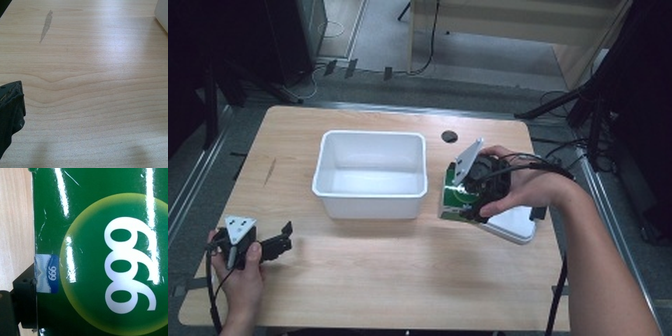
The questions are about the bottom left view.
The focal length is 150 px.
The real-world distance between the spot at (1, 205) and the spot at (9, 283) is approximately 12 centimetres.
The distance of the spot at (28, 185) from the spot at (4, 214) is about 6 centimetres.
The z-distance from the camera to the spot at (6, 175) is 25 centimetres.
Along the camera's viewing axis, the spot at (31, 190) is 25 centimetres out.
The spot at (4, 214) lies at roughly 25 centimetres from the camera.
The distance from the camera to the spot at (28, 185) comes out to 25 centimetres.
The range from the camera to the spot at (22, 205) is 25 centimetres.
The spot at (1, 205) has a depth from the camera of 25 centimetres.
